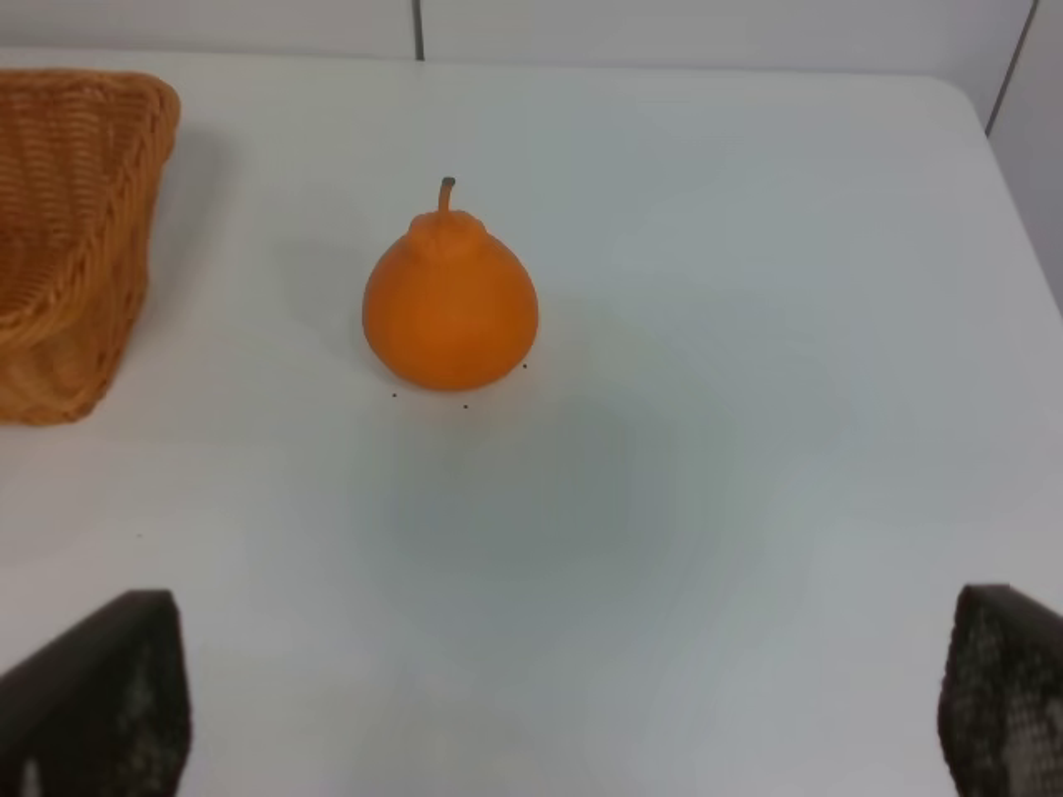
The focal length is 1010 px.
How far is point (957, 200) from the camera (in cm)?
59.7
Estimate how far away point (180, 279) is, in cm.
54.7
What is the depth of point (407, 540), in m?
0.438
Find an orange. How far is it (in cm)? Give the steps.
Position in the image: (450, 304)
Edges: (395, 243), (503, 375)
Size in pixels = √((503 - 395)² + (375 - 243)²) = 171 px
Real size ≈ 7.9 cm
Depth = focal length × real size / size in pixels = 1010 × 7.9 / 171 = 46.7 cm
